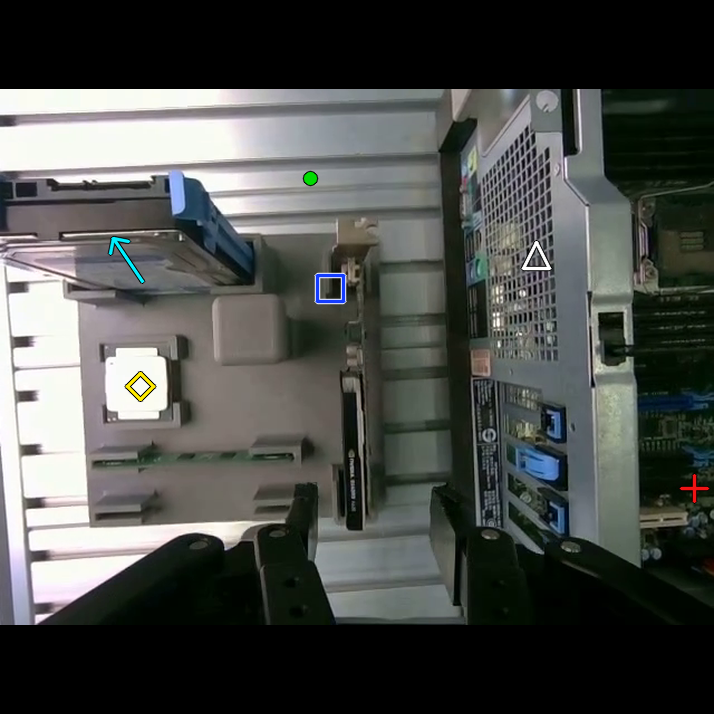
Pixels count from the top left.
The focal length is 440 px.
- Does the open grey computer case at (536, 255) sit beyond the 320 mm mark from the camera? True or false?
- false
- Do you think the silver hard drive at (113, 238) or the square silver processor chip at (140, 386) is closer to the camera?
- the silver hard drive
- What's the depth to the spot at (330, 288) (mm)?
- 286 mm
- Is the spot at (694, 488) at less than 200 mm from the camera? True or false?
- false
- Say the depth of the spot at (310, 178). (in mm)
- 325 mm
